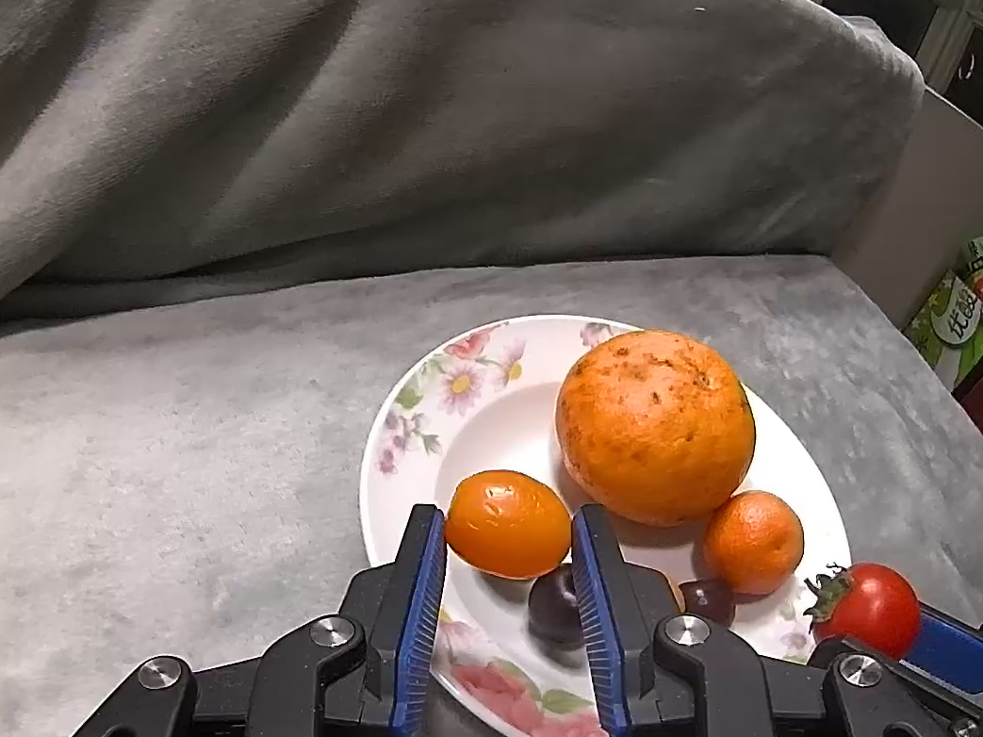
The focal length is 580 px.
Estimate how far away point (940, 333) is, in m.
0.63
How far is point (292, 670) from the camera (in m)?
0.07
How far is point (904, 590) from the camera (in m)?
0.12
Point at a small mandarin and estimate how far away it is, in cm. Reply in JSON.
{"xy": [752, 541], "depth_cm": 17.4}
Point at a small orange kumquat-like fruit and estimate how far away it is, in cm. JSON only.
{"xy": [507, 523], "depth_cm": 11.5}
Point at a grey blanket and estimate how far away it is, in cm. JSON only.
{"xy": [48, 500], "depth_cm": 15.3}
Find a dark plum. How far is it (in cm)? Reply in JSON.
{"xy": [553, 605], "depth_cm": 16.1}
